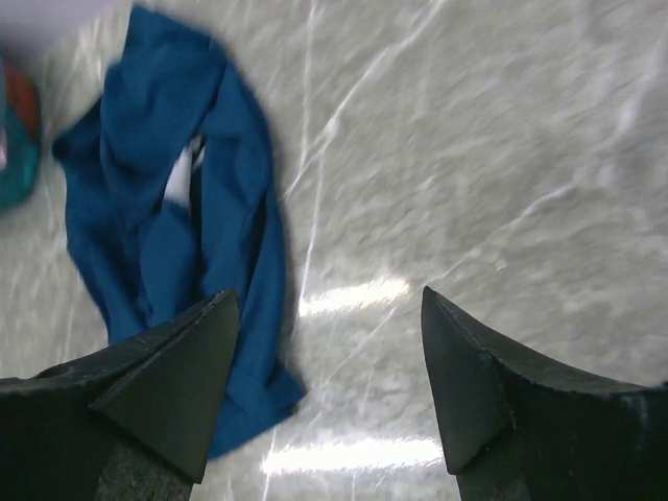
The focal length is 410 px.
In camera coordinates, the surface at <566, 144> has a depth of 289 mm.
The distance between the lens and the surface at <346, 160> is 356 mm.
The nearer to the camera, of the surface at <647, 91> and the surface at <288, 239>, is the surface at <647, 91>.
